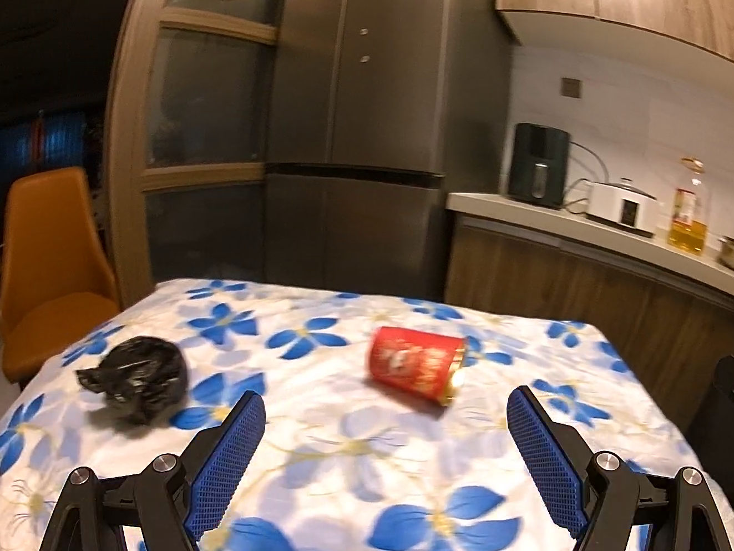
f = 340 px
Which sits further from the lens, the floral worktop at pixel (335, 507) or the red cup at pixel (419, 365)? The red cup
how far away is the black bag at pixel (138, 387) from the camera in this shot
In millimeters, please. Roughly 191 millimeters
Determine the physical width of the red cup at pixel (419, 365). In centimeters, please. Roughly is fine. Roughly 8 centimeters
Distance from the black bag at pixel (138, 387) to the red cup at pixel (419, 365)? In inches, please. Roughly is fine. Roughly 9 inches
